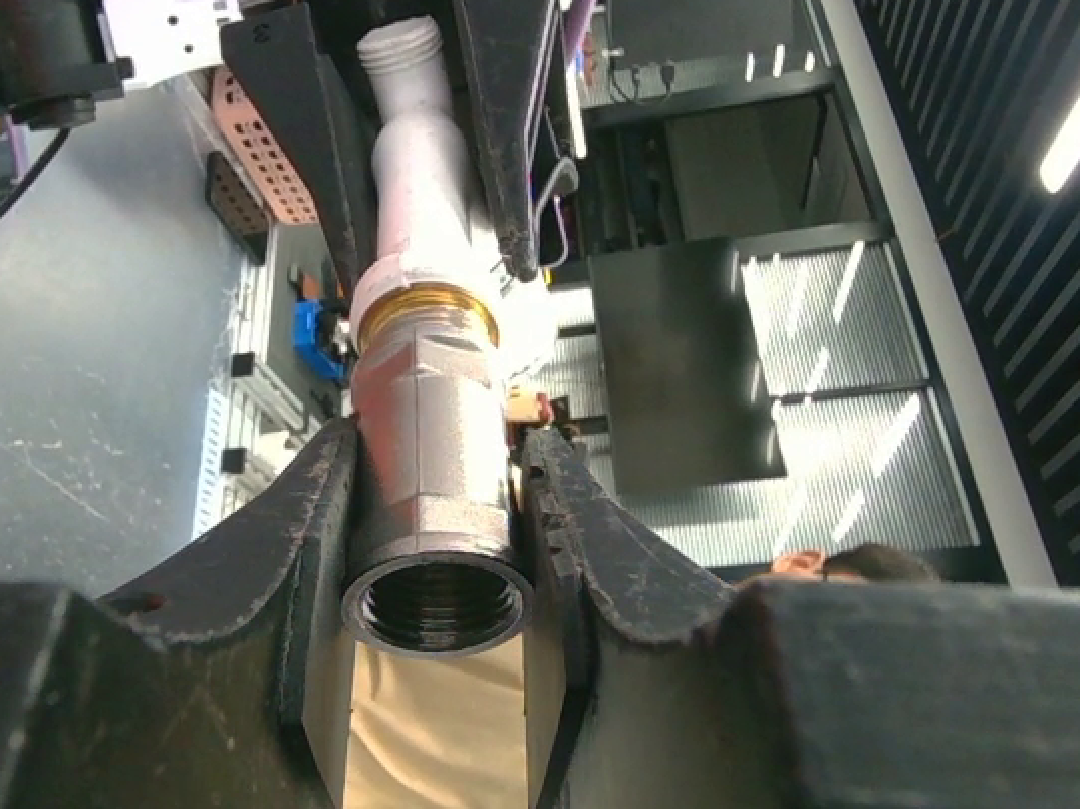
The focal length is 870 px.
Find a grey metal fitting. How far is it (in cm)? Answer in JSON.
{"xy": [438, 591], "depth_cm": 12.3}
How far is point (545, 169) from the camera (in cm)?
23.1
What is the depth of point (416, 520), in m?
0.113
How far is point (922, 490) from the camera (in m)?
3.699
